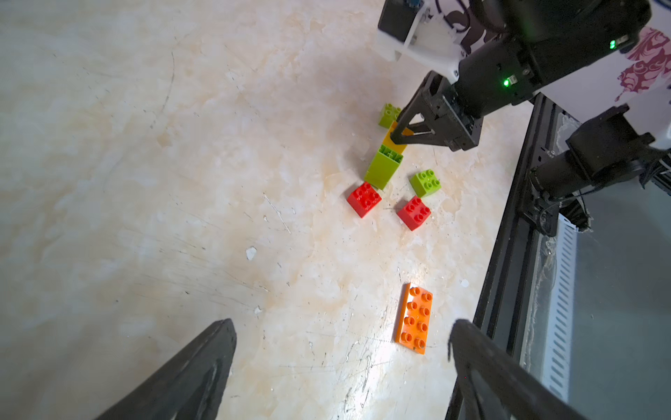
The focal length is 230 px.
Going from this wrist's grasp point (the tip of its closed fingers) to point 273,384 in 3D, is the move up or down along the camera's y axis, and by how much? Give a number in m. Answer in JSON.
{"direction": "down", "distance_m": 0.106}

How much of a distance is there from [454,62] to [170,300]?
343mm

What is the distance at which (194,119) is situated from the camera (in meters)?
0.303

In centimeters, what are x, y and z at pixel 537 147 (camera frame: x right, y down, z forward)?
(41.2, -10.4, 48.3)

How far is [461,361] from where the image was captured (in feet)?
0.293

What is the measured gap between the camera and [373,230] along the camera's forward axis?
30.8 centimetres

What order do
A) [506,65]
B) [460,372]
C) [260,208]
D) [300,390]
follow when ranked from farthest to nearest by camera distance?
[260,208]
[300,390]
[506,65]
[460,372]

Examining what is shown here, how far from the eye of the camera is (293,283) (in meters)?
0.254

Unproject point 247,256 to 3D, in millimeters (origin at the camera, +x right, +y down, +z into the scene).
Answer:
(-97, 55, 253)

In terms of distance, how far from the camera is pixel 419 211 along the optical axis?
1.045ft

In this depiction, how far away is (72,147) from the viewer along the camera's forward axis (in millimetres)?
249

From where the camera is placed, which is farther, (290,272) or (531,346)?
(531,346)

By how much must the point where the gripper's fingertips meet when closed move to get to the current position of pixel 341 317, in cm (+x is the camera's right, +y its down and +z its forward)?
(0.4, 6.6, 15.8)

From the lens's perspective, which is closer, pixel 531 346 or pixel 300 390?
pixel 300 390

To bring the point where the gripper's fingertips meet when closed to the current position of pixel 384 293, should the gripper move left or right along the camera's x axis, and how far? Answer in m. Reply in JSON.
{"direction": "right", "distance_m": 0.056}

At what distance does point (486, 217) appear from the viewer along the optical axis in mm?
373

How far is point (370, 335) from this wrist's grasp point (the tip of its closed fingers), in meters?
0.183

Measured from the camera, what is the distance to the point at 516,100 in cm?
21.3

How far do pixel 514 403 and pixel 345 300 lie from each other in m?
0.209

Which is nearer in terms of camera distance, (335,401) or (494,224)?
(335,401)

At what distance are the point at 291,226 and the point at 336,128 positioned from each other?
0.167m

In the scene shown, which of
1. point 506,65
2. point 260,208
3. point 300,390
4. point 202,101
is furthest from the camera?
point 202,101

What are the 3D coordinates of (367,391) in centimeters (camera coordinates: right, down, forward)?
(3.0, 17.6, 23.2)

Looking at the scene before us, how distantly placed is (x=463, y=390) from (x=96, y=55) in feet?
1.585

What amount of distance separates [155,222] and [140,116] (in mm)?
134

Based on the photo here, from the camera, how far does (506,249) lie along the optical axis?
1.166 feet

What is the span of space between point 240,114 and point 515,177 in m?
0.489
